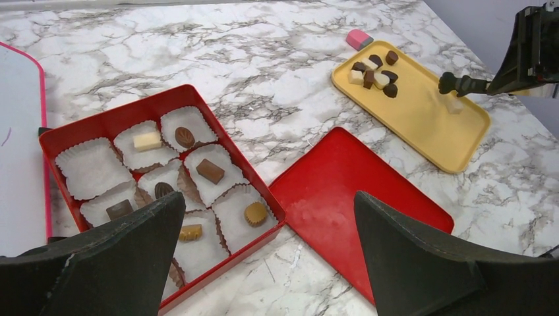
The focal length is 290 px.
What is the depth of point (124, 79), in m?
0.47
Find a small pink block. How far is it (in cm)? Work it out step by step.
Pixel: (358, 39)
Edge pixels: (348, 32), (365, 45)
Apparent span = sqrt((365 - 348)^2 + (45 - 32)^2) = 21 px
Real span ≈ 4.9 cm
Depth = focal length * real span / apparent span = 290 * 4.9 / 21 = 67.7 cm
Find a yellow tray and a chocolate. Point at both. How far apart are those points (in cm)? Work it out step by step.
Yellow tray: pixel (443, 134), depth ≈ 55.8 cm
Chocolate: pixel (210, 171), depth ≈ 39.9 cm
Gap across the image ≈ 42.2 cm
Depth gap = 55.8 - 39.9 = 15.9 cm
Total distance = sqrt(gap across the image^2 + depth gap^2) = sqrt(42.2^2 + 15.9^2) = 45.1 cm
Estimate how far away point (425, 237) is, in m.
0.09
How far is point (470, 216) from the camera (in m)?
0.47
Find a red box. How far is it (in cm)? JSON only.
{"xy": [107, 123], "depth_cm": 38.2}
